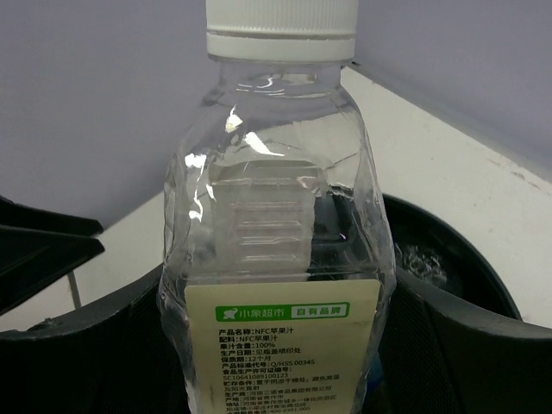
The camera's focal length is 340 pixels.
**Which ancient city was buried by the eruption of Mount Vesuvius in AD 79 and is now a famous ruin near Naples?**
Pompeii

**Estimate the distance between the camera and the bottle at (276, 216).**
9.8 cm

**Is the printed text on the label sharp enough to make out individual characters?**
Yes, the label is in focus enough to make out many of its characters.

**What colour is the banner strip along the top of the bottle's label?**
Green

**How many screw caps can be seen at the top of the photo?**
There is one screw cap.

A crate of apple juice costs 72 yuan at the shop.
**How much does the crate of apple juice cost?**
The crate costs 72 yuan.

